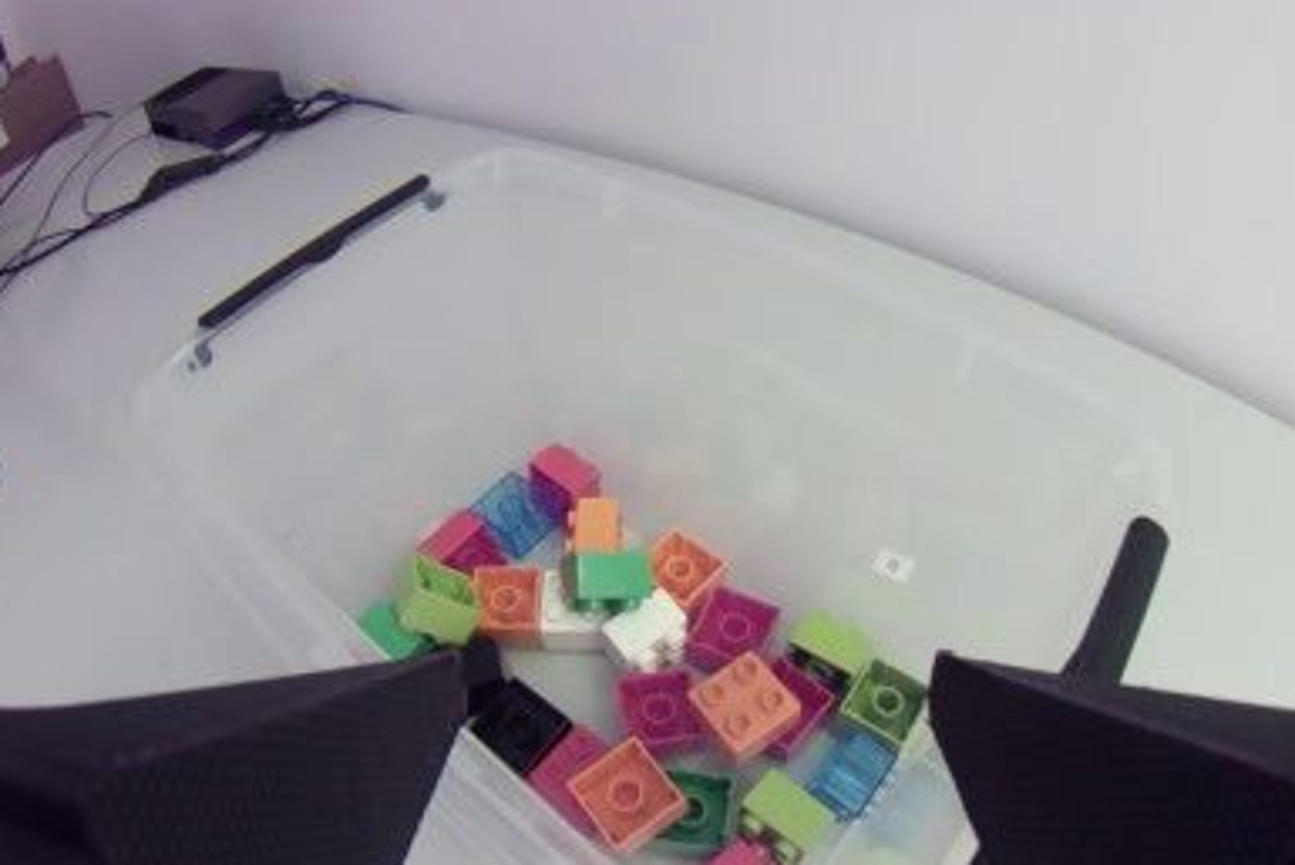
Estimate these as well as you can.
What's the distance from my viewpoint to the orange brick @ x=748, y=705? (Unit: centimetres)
28.2

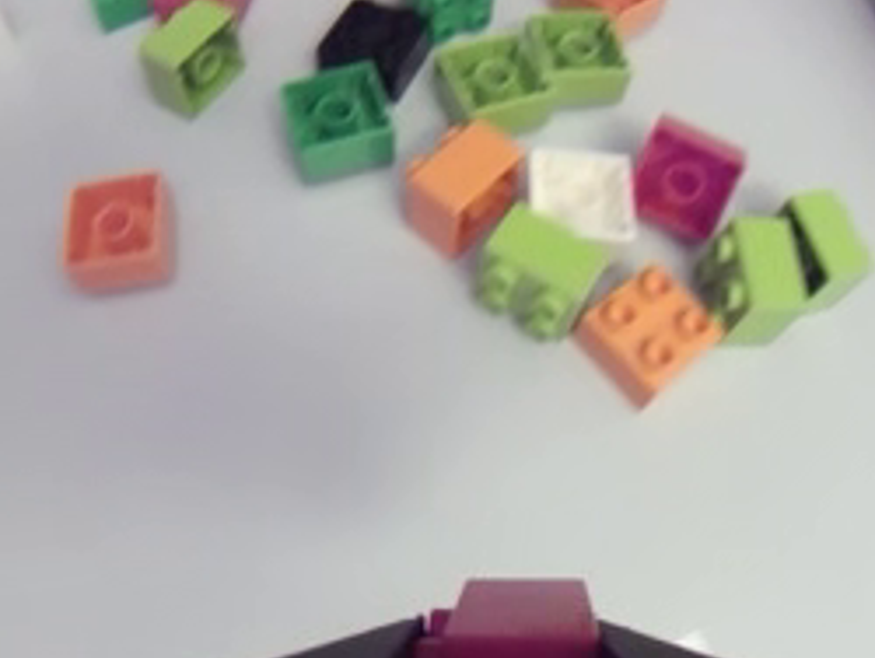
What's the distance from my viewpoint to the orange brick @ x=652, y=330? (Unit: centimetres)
23.1

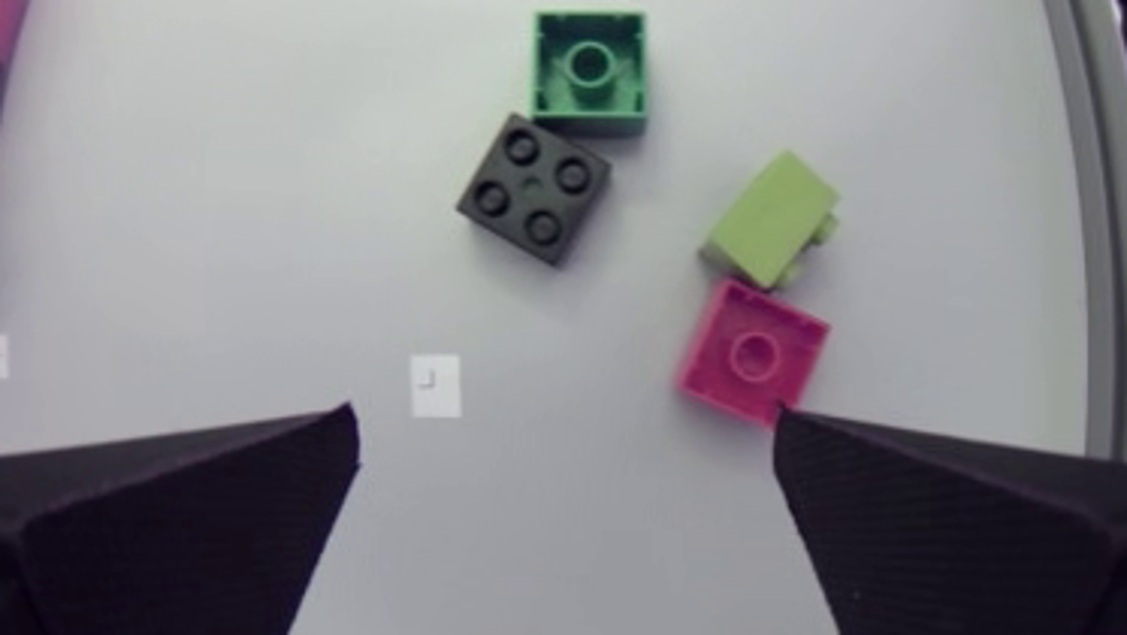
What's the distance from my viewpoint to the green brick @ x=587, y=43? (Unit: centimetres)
18.3

